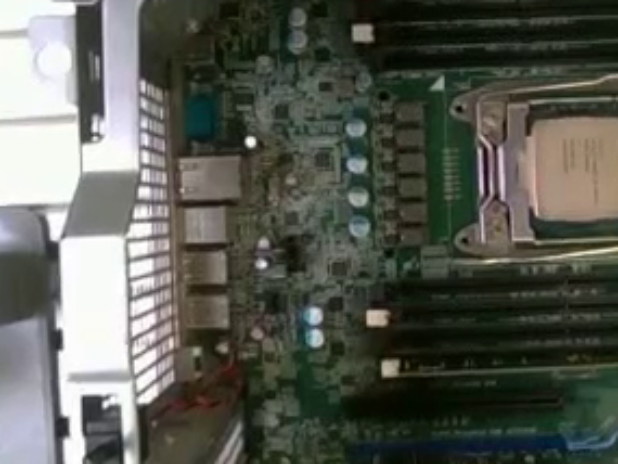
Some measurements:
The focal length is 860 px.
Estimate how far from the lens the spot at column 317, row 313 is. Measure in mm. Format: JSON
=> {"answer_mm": 354}
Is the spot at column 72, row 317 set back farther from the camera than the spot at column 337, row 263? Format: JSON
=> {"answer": false}
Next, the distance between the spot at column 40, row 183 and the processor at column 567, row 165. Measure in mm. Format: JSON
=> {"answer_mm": 231}
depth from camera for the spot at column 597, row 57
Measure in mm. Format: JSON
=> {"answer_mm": 350}
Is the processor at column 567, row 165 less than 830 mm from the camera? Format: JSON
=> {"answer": true}
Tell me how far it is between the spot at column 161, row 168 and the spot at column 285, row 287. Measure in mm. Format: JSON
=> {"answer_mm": 78}
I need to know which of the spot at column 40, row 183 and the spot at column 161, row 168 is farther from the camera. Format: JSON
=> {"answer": "spot at column 40, row 183"}
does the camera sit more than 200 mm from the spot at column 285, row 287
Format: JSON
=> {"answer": true}
